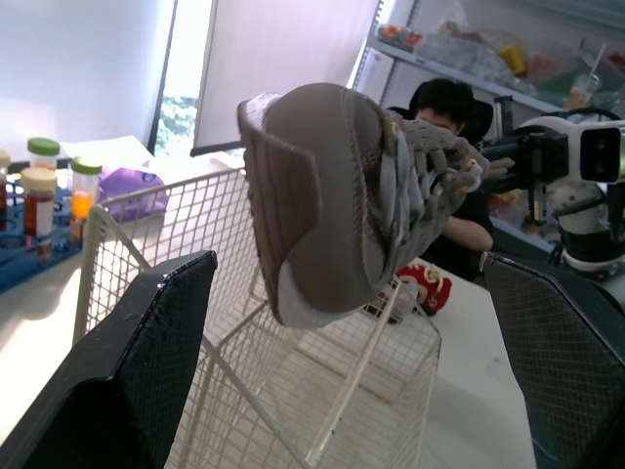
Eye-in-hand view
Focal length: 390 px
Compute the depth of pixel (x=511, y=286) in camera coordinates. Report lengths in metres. Close to 0.089 metres.
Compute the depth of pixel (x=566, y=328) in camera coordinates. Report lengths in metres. Close to 0.069 metres.
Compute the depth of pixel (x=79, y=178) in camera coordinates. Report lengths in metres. Close to 0.478 metres.
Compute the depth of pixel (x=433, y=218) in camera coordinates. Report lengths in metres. Close to 0.229 metres.
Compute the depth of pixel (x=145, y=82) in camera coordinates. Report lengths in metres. Close to 1.020 metres.
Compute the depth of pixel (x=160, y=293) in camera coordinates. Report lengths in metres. Close to 0.071 metres.
